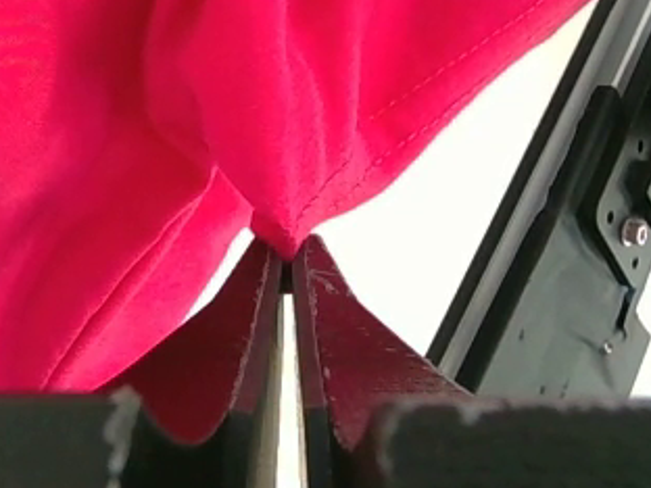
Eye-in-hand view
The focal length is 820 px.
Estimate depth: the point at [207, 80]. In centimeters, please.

around 14.5 cm

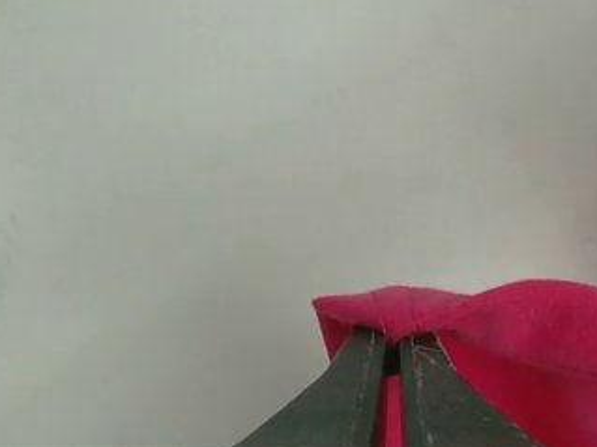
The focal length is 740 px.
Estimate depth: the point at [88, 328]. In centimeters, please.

around 49.2 cm

